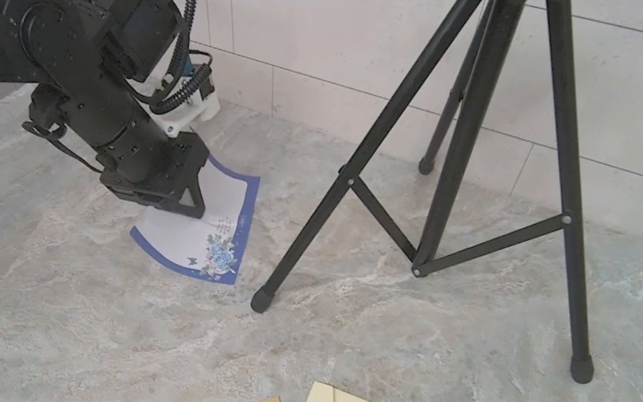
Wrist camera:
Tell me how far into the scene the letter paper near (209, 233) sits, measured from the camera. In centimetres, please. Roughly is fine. 55 cm.
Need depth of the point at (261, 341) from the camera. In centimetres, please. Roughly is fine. 45 cm.
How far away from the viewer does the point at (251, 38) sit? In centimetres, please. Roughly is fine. 67 cm.
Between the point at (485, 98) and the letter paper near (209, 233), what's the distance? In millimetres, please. 316 mm.
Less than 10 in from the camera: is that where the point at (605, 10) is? No.
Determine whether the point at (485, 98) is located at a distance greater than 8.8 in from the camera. Yes.
